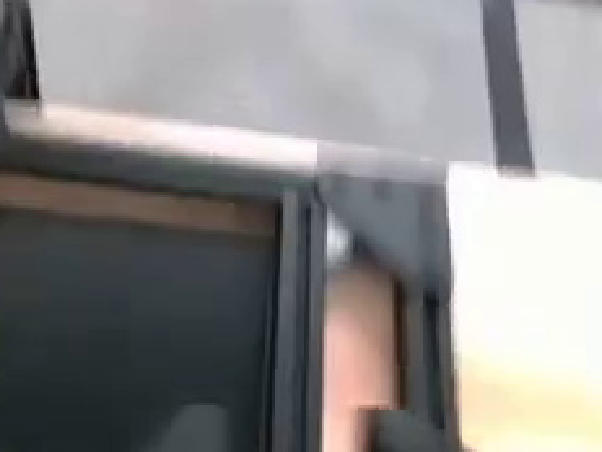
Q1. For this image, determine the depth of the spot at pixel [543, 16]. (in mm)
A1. Roughly 1865 mm.

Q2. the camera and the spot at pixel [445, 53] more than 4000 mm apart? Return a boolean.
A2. false

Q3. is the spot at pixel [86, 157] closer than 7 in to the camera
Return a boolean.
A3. false

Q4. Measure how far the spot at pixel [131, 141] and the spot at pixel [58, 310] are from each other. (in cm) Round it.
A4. Around 9 cm.

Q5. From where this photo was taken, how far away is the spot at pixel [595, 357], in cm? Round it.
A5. 37 cm or so.

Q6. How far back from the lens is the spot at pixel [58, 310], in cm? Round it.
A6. It's roughly 34 cm from the lens.

